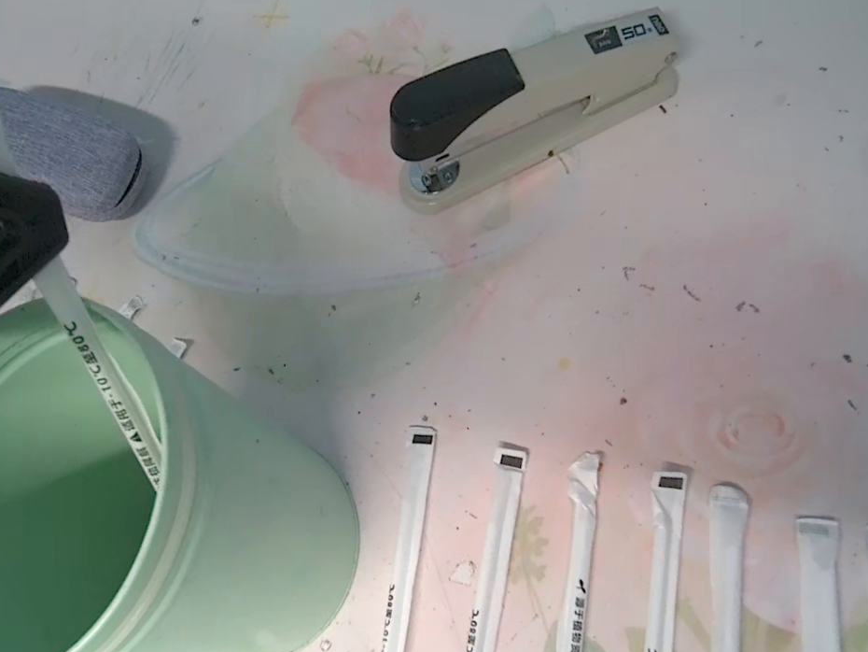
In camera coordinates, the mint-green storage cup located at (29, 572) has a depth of 23.6 cm.
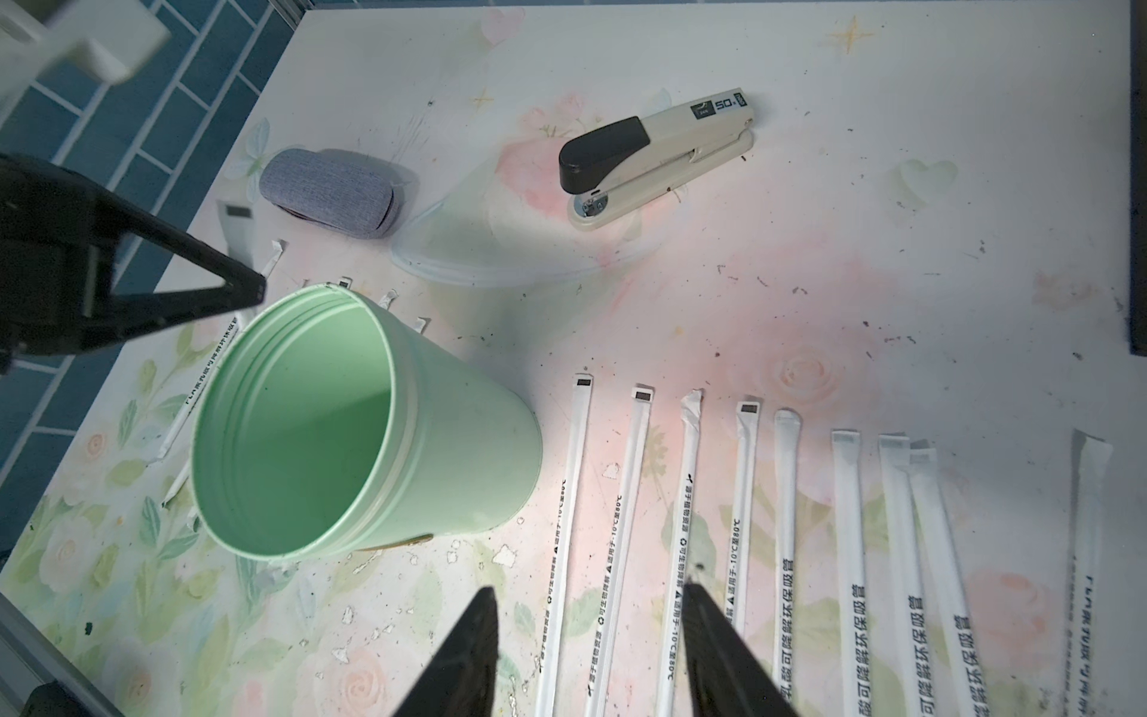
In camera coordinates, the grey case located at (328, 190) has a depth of 38.3 cm.
